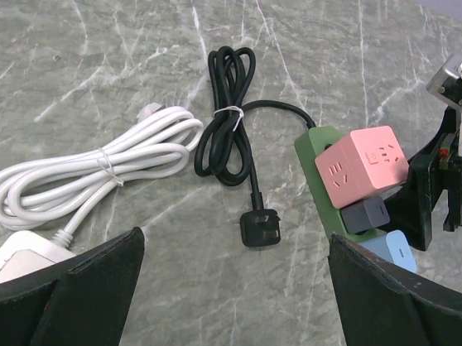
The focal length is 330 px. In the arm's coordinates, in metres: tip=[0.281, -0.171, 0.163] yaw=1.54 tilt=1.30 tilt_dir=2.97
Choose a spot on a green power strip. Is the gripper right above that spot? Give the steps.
Green power strip: at (312, 142)
Spot straight below the gripper: (164, 281)
Offset right in the image ~ 0.137 m
Offset up in the image ~ 0.154 m
Image right, in the arm's axes = (cos(yaw), sin(yaw)) = (cos(1.54), sin(1.54)) = (0.031, 1.000)
Image up, in the arm's axes = (-sin(yaw), cos(yaw)) = (-1.000, 0.031)
Move = offset right * image right + offset up * image up = 0.137 * (0.031, 1.000) + 0.154 * (-1.000, 0.031) = (-0.150, 0.142) m
Target = tip + move = (0.281, -0.171) + (-0.150, 0.142) = (0.131, -0.029) m
Distance to move = sqrt((-0.150)**2 + 0.142**2) = 0.207 m
Lined up (within 0.02 m)? 0.207 >= 0.02, so no
